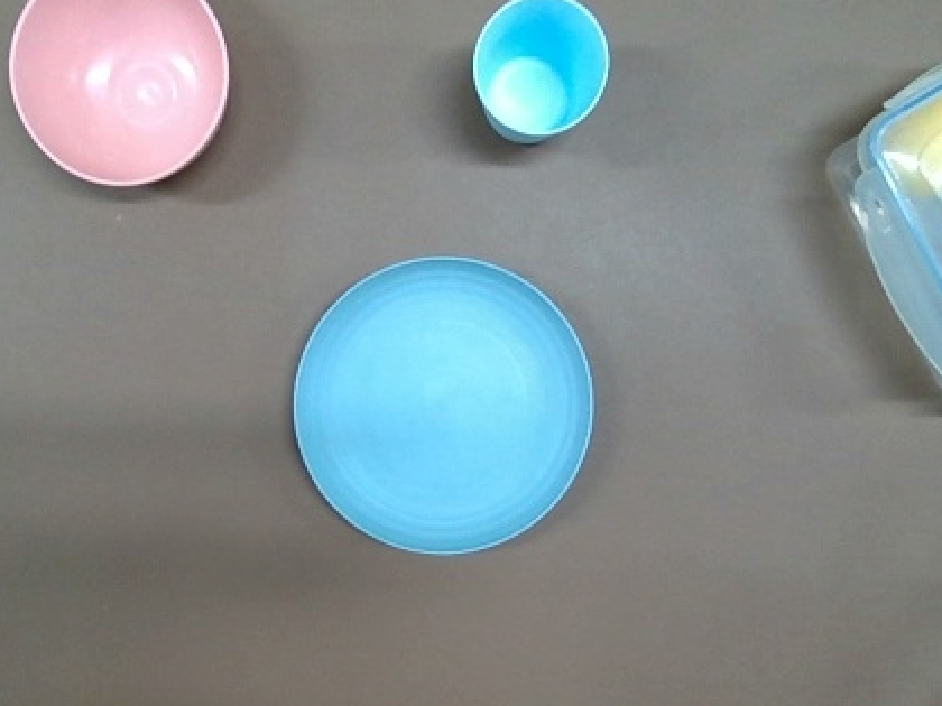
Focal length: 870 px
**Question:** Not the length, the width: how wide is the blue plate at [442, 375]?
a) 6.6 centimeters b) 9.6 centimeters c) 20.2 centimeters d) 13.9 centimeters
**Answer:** c) 20.2 centimeters

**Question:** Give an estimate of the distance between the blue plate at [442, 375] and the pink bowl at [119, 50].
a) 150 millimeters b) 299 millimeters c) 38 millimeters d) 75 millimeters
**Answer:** b) 299 millimeters

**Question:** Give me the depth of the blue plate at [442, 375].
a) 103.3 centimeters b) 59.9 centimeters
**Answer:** b) 59.9 centimeters

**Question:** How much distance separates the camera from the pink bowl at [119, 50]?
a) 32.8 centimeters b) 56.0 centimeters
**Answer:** b) 56.0 centimeters

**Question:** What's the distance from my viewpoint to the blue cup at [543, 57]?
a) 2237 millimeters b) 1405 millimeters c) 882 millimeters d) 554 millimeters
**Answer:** d) 554 millimeters

